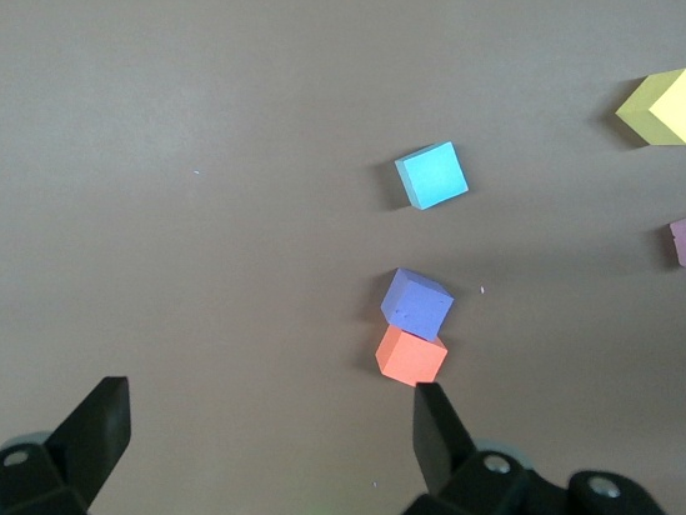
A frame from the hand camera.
From the wrist cam's point of view, where is the blue block at pixel (432, 179) relative to the gripper's aim, horizontally and vertically?
Right: 16.0 centimeters / up: 7.7 centimeters.
The purple block at pixel (416, 304) on the left side of the tool?
No.
What distance along the pointing axis separates the jaws from the purple block at pixel (416, 304)?
About 40.8 centimeters.
